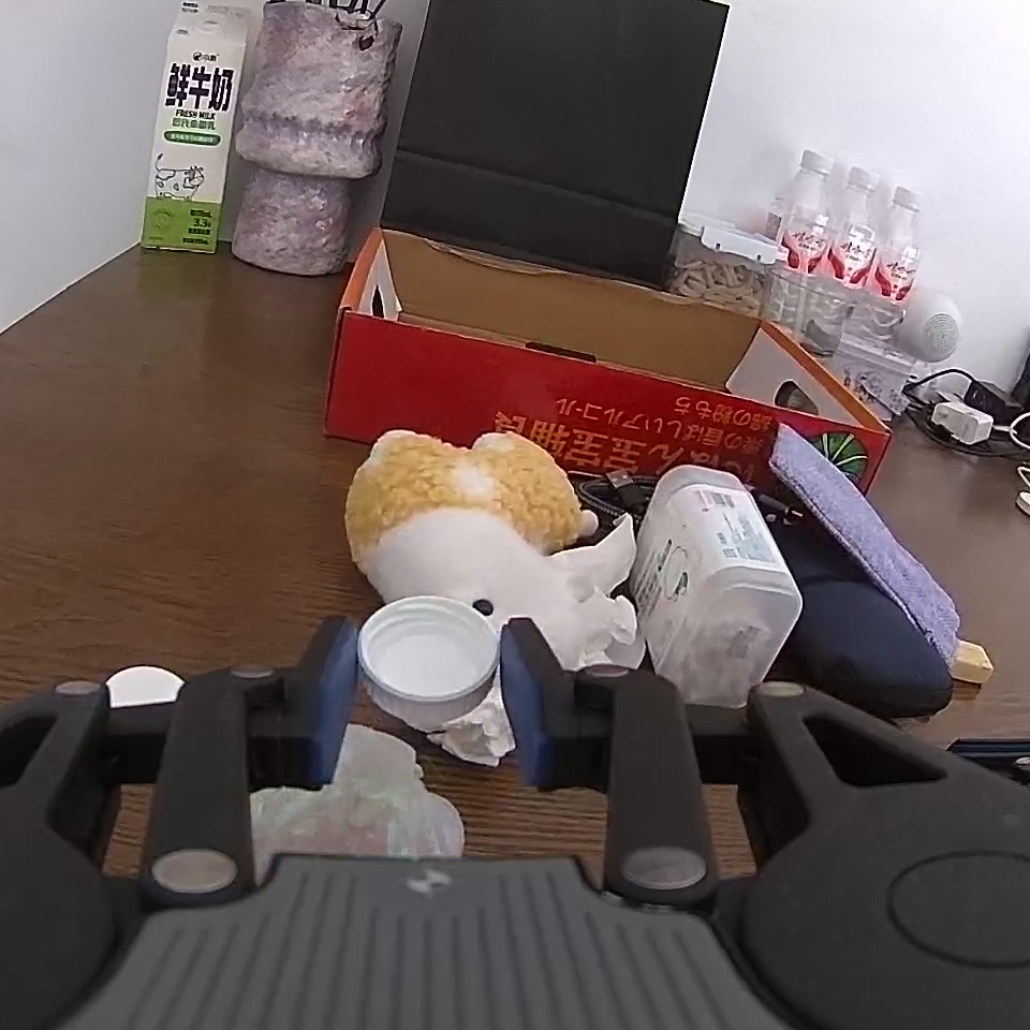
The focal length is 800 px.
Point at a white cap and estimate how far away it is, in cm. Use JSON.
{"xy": [426, 670], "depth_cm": 13.1}
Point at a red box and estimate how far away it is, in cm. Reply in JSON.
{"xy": [600, 408], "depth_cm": 41.3}
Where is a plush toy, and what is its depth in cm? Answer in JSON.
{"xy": [469, 527], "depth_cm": 27.7}
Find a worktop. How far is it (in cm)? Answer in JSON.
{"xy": [8, 527], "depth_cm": 29.7}
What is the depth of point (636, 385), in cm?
40.6
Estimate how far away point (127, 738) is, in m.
0.089
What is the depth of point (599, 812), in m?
0.231
